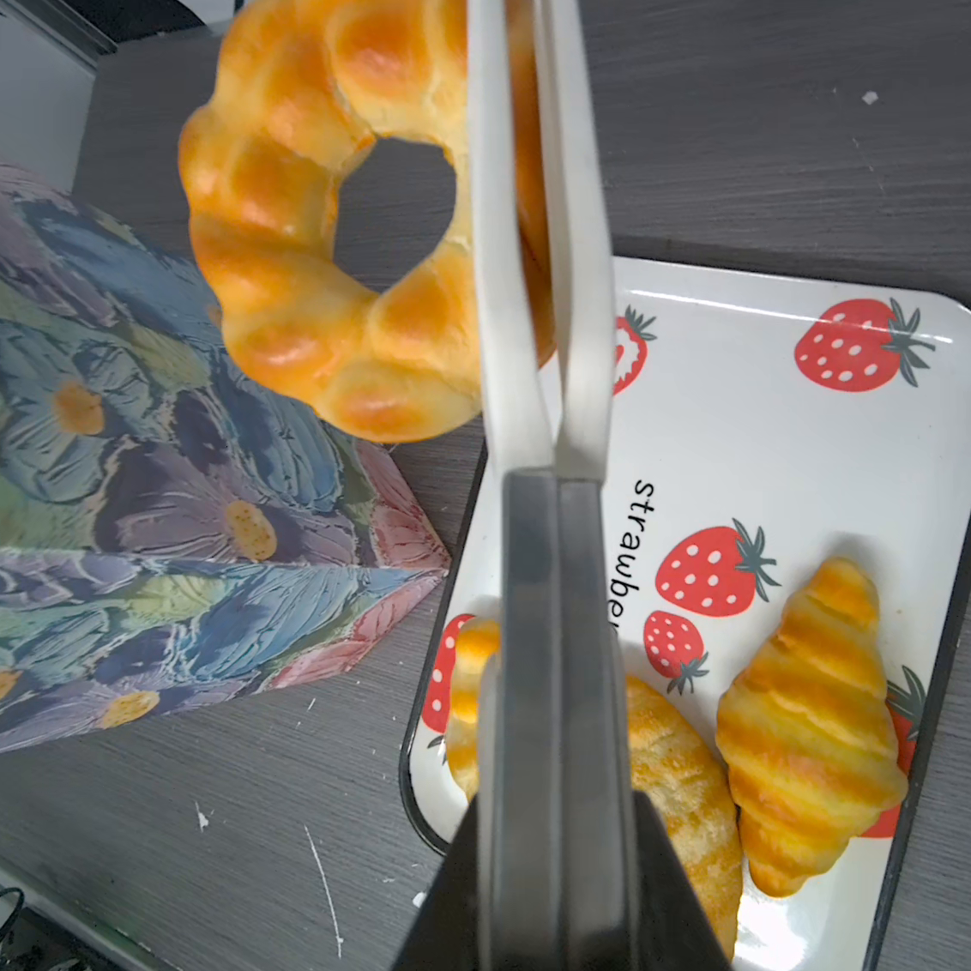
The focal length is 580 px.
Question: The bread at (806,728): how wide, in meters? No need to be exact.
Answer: Approx. 0.08m.

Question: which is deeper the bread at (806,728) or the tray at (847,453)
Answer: The tray.

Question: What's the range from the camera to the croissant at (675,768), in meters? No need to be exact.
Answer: Approx. 0.28m.

